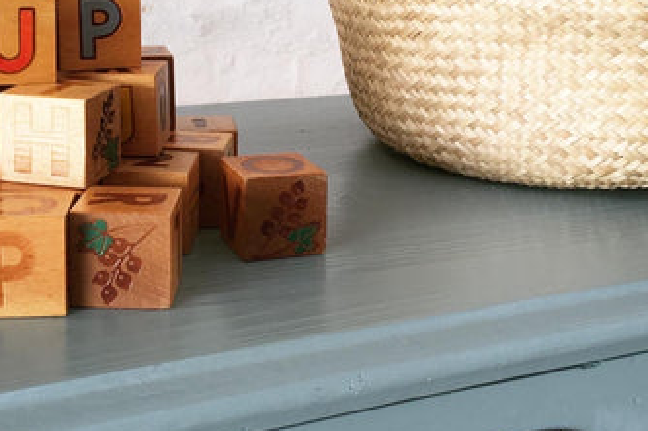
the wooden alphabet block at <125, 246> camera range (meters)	0.696
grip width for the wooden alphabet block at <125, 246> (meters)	0.049
